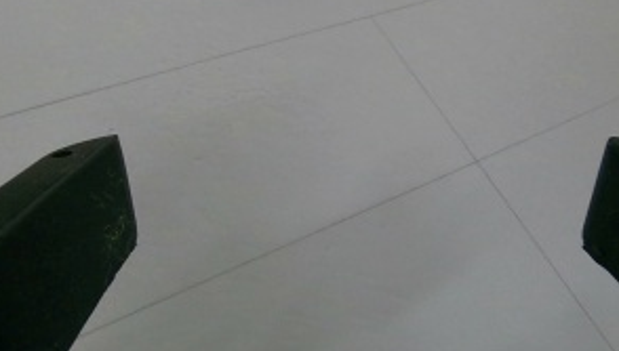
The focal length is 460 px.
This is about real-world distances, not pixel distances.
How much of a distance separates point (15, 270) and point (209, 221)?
0.11 m

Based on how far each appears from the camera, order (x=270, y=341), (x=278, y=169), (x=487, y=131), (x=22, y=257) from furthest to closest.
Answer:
(x=487, y=131) → (x=278, y=169) → (x=270, y=341) → (x=22, y=257)

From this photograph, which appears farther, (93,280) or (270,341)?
(270,341)

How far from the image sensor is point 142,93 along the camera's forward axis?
7.58 inches

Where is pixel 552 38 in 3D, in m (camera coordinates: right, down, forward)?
(0.129, -0.073, 0.238)

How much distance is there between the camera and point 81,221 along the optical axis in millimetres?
77

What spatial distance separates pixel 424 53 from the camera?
0.730 ft

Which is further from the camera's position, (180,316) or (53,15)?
(53,15)

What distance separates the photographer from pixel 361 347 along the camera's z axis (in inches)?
5.95

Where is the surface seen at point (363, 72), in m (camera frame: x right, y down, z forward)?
(0.025, -0.047, 0.212)

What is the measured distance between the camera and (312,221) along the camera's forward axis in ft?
0.56

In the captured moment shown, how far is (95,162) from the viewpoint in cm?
8.1

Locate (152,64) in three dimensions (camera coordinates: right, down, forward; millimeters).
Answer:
(-67, -48, 201)

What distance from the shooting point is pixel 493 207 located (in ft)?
0.60

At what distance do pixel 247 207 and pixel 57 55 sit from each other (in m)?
0.11

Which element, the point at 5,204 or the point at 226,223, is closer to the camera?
the point at 5,204

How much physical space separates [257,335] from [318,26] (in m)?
0.15

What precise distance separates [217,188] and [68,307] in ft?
0.34

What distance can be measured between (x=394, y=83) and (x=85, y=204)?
16.1 cm

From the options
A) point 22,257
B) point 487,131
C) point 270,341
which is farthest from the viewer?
point 487,131

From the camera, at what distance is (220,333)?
149 mm

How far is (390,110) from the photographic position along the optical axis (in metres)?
0.20

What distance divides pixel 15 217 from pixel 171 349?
0.10m
